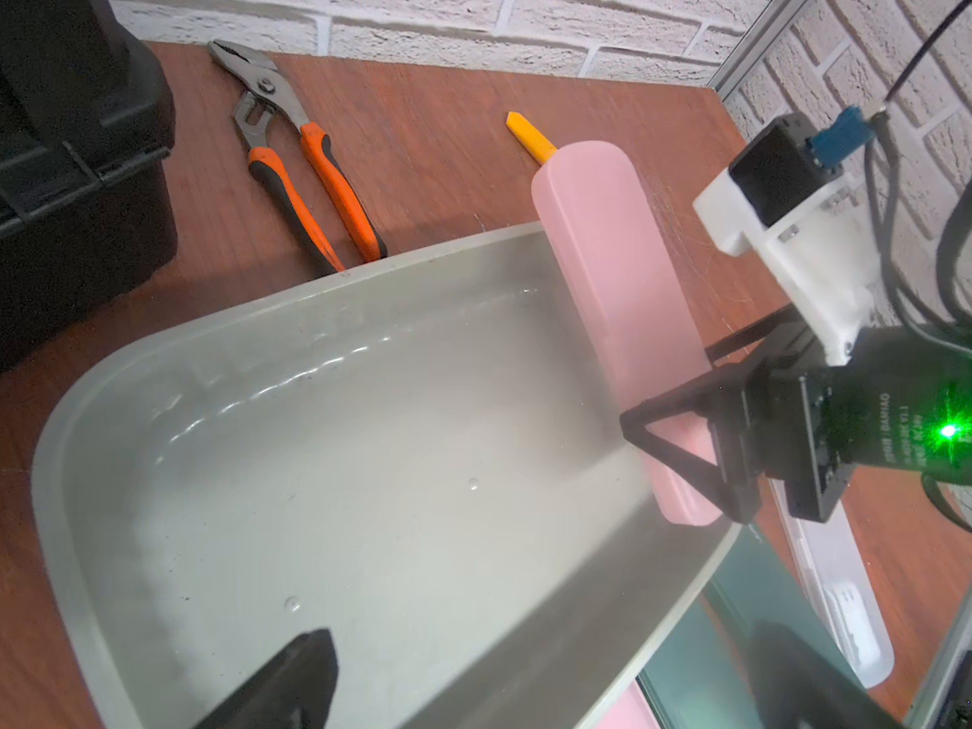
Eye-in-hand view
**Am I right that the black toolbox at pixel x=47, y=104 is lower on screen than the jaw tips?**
Nope.

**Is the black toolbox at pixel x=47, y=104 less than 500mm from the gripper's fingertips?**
Yep.

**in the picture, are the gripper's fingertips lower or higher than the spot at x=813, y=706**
Higher.

